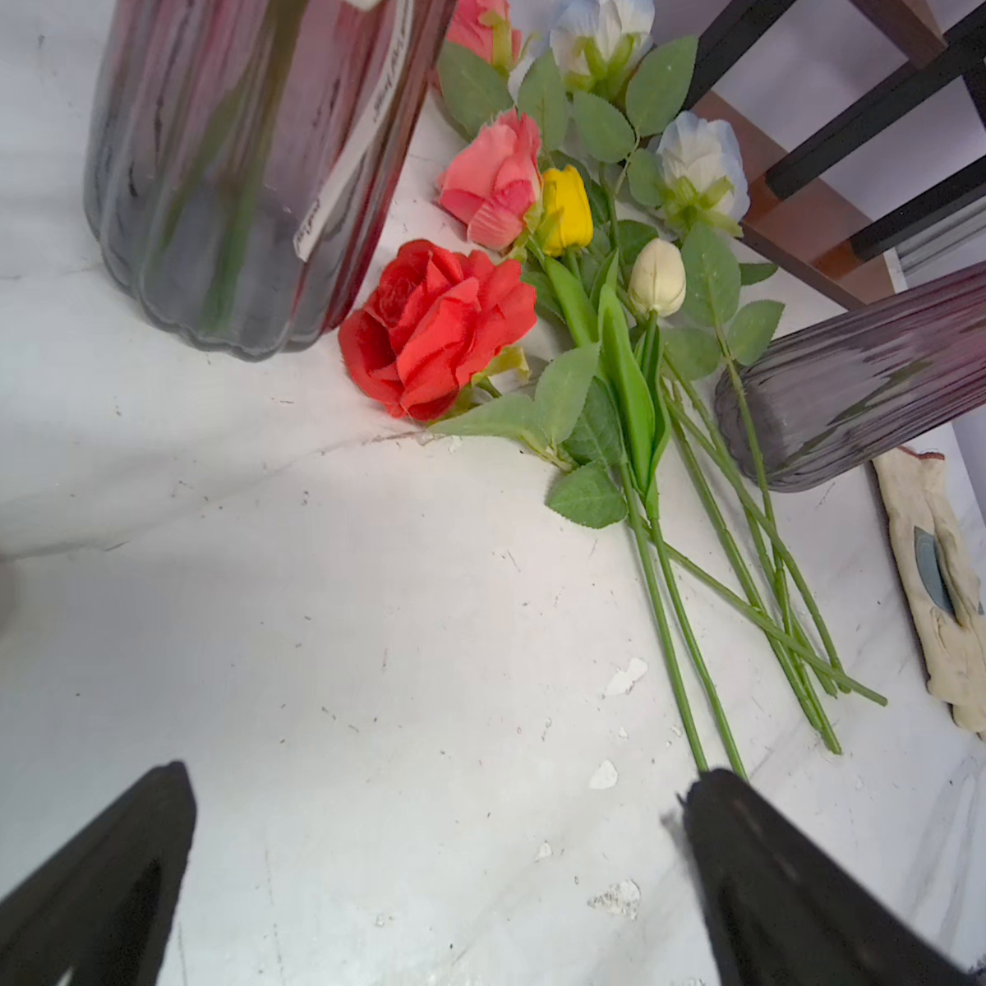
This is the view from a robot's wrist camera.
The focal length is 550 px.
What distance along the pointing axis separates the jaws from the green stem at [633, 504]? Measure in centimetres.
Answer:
21.3
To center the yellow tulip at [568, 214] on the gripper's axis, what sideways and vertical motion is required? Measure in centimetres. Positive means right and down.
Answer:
[6.9, -7.5]
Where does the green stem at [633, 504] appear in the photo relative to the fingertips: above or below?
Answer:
above
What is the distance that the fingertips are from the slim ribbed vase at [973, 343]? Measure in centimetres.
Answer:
36.8
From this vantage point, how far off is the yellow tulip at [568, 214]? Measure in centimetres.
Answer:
31.7
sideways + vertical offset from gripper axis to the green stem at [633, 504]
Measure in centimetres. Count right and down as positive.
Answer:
[10.5, 6.2]
